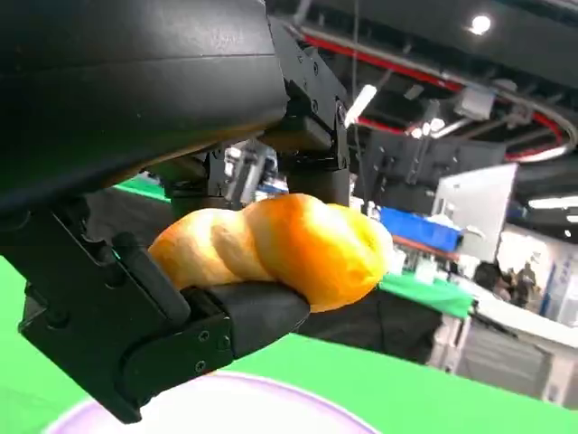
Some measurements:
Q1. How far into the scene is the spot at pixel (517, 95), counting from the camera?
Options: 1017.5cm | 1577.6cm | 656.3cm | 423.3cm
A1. 423.3cm

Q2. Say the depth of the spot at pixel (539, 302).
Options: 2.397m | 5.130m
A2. 5.130m

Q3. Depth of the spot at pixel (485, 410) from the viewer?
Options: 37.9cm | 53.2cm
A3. 37.9cm

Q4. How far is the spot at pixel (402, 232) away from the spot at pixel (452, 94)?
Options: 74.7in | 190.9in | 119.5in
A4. 190.9in

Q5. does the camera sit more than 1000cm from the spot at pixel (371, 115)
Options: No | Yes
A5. No

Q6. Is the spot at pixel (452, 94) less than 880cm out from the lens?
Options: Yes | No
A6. Yes

